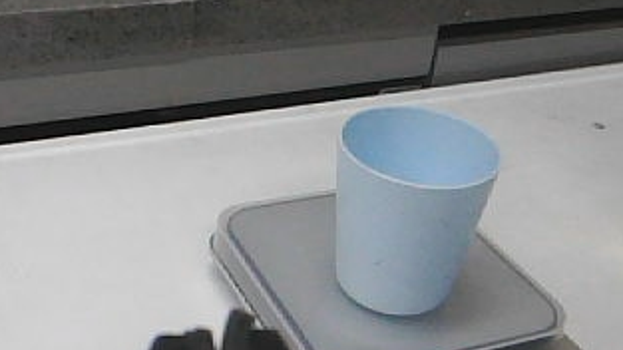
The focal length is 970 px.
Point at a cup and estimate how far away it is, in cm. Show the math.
Location: (418, 166)
Edges: (379, 310), (430, 109)
Size in the image = sqrt((430 - 379)^2 + (310 - 109)^2) = 207 px
Real size ≈ 10.2 cm
Depth = focal length * real size / size in the image = 970 * 10.2 / 207 = 47.8 cm
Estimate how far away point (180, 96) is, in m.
0.693
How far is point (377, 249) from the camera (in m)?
0.457
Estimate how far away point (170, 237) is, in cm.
57.9
